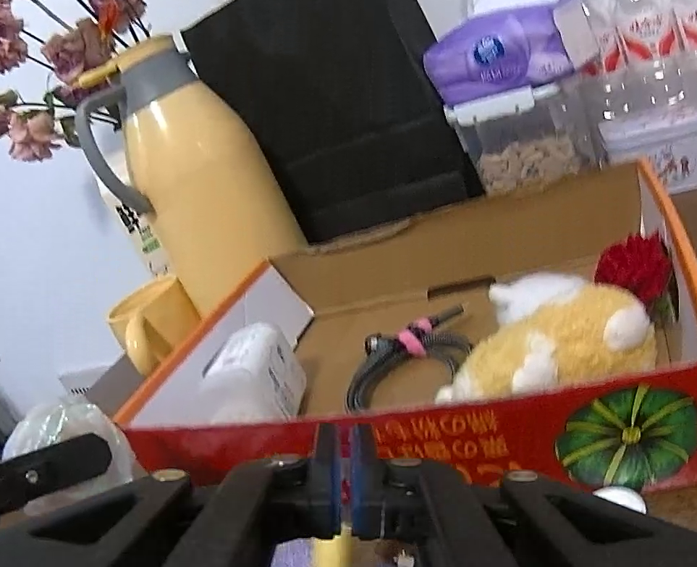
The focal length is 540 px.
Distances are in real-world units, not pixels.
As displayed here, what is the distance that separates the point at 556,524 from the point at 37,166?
1.124 m

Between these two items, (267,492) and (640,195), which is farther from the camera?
(640,195)

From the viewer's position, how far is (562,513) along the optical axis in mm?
78

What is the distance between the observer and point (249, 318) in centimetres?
43.9

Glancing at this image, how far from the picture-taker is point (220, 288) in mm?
526

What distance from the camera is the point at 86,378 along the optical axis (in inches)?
49.47

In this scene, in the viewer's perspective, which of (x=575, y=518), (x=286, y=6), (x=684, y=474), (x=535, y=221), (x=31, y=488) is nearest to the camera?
(x=575, y=518)

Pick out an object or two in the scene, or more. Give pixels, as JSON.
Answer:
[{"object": "purple cloth", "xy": [289, 559]}, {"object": "white cap", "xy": [619, 498]}]

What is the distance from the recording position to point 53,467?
17.1 centimetres

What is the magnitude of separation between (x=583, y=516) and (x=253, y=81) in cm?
58.0

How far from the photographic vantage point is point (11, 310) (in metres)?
1.260

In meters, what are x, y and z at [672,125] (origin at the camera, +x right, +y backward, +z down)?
(0.285, -0.399, -0.142)

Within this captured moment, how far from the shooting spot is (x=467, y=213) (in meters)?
0.401

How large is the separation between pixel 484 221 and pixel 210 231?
25.8cm

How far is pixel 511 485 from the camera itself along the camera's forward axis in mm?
86

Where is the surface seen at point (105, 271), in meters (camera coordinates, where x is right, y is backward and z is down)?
(-0.490, -1.010, -0.027)

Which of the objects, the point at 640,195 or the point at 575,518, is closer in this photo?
the point at 575,518

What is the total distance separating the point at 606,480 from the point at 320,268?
32.3 cm
